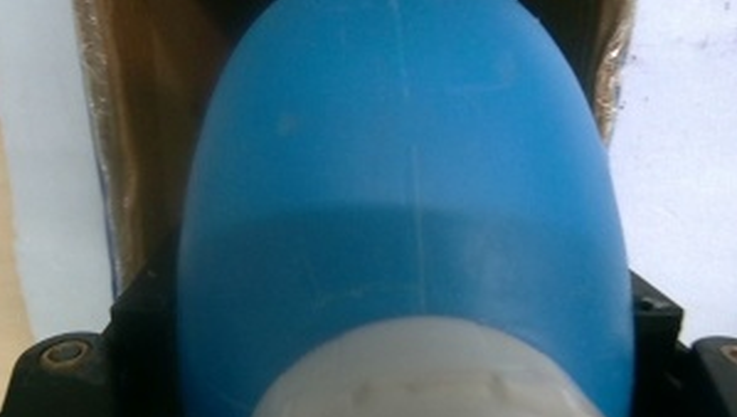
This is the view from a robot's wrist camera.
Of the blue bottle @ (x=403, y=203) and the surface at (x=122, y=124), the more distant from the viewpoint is the surface at (x=122, y=124).
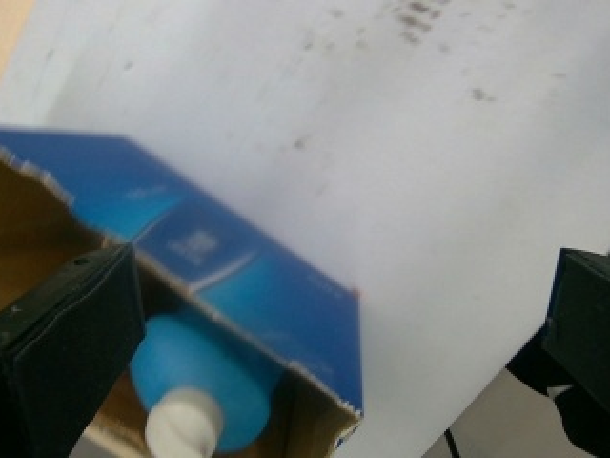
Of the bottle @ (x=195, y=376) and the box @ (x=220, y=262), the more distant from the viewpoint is the box.
